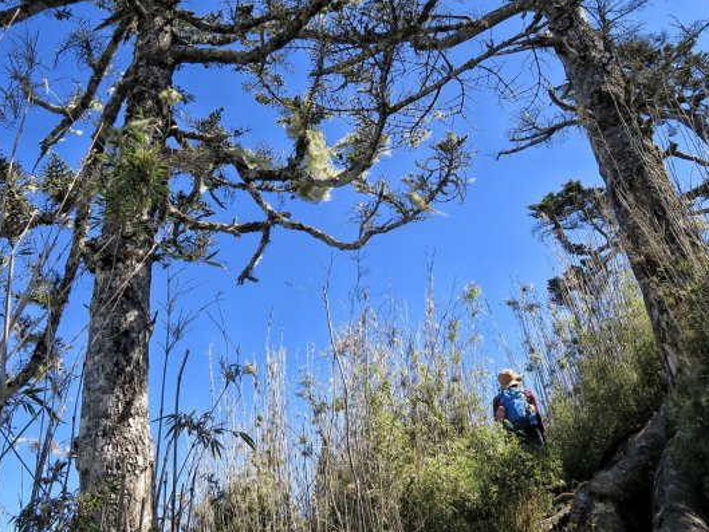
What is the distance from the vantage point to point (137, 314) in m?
3.06

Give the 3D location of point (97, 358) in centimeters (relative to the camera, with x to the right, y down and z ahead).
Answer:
(-129, 46, 290)

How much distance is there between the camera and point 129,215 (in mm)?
1841

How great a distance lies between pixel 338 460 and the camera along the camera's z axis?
2923 mm

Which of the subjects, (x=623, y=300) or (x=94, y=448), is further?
(x=623, y=300)

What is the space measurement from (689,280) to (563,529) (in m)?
1.54

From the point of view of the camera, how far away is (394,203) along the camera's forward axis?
13.2ft

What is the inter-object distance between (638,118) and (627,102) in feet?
0.44

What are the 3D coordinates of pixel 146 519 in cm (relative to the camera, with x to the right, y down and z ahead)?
(-95, 116, 266)

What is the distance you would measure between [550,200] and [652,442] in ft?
16.1

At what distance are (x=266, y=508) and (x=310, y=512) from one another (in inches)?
41.9

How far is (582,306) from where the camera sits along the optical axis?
5.04 m

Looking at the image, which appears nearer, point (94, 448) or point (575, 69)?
point (94, 448)

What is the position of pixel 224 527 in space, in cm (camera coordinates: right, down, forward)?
(-76, 153, 341)

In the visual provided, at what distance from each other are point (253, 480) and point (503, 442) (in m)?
1.51

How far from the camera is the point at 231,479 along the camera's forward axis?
3.58 m

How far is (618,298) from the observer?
191 inches

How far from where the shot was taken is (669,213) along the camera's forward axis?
2.98 meters

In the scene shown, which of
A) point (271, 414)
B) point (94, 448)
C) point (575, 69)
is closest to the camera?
point (94, 448)

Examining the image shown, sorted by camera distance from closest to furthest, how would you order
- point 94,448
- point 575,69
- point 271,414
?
point 94,448 → point 271,414 → point 575,69

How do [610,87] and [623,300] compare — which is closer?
[610,87]

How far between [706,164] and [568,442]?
242 cm

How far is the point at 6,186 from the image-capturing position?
121cm
